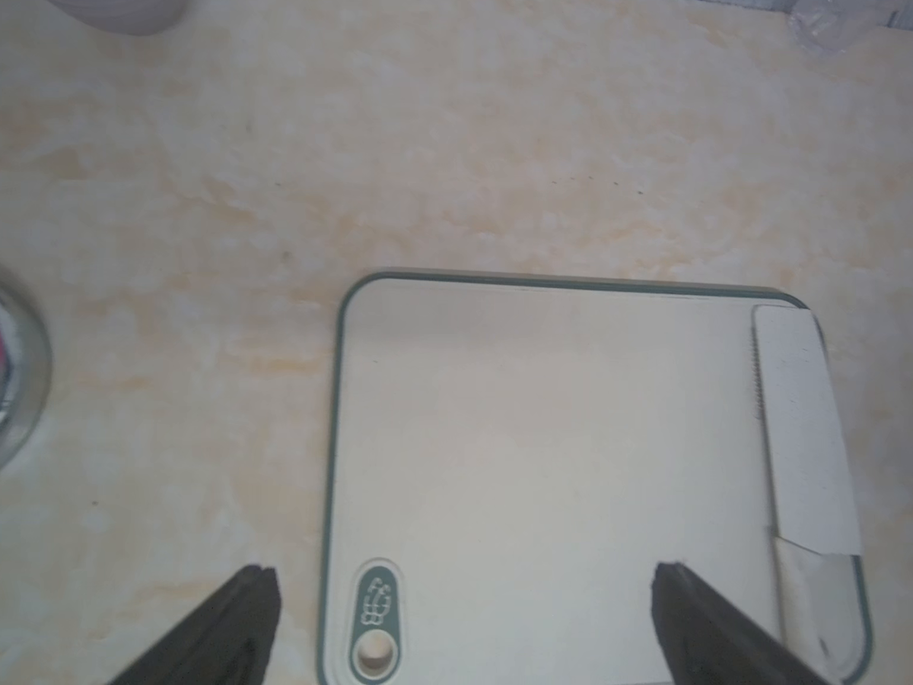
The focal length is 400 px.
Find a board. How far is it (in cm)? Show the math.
Position in the image: (547, 466)
Endpoints: (331, 477), (773, 496)
Span in pixels = sqrt((773 - 331)^2 + (496 - 477)^2) = 442 px
Actual span ≈ 33.2 cm
Distance = focal length * actual span / span in pixels = 400 * 33.2 / 442 = 30.0 cm
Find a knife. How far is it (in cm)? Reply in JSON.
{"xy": [799, 422], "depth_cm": 32.2}
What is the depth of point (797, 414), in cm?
32.3
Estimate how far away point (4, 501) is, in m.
0.24
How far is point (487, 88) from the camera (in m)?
0.35
